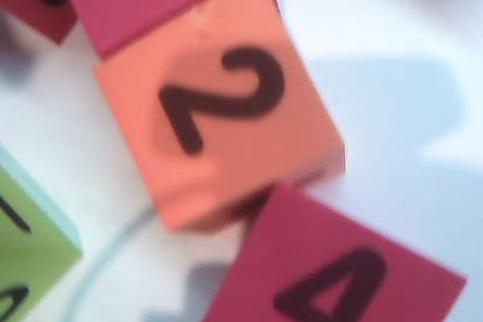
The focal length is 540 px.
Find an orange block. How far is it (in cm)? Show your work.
Position in the image: (215, 102)
Edge pixels: (132, 153), (304, 68)
Size in the image = sqrt((304 - 132)**2 + (153 - 68)**2) = 192 px
Real size ~ 4.9 cm
Depth = focal length * real size / size in the image = 540 * 4.9 / 192 = 13.8 cm
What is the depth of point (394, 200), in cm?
17.6
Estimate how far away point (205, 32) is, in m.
0.139
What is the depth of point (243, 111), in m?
0.136
